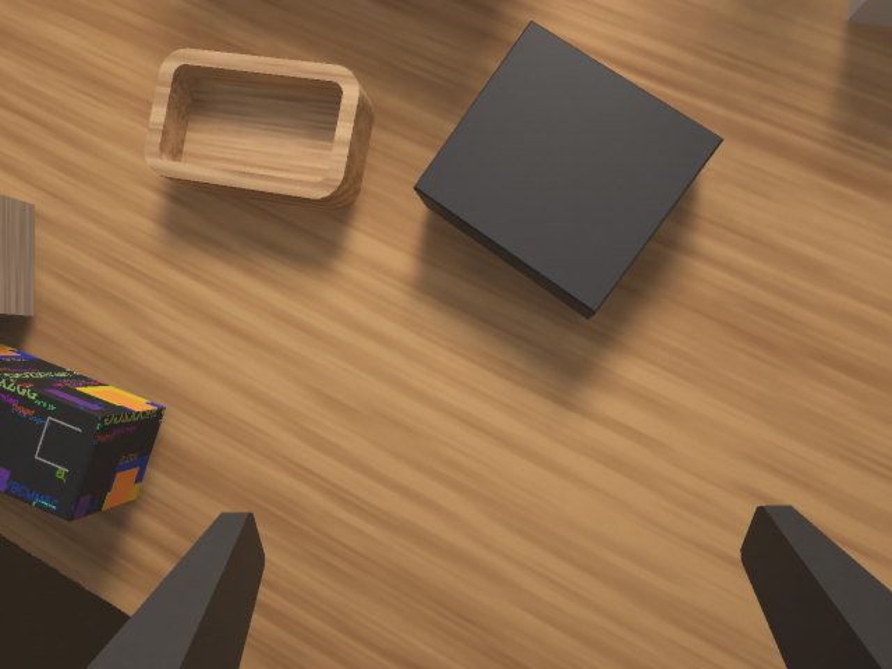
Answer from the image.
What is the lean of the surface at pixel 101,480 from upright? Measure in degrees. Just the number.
0
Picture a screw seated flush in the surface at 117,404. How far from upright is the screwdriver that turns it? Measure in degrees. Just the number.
90
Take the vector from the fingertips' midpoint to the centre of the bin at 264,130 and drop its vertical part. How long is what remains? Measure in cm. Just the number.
15
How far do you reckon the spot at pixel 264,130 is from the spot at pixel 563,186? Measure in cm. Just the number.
12
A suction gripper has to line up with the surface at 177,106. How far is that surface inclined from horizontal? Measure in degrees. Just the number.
90
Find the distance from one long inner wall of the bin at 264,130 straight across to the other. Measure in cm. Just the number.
4
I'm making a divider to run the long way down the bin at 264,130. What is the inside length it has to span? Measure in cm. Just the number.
7
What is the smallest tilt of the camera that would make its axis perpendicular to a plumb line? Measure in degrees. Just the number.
81
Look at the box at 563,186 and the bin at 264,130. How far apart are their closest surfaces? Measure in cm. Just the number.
3
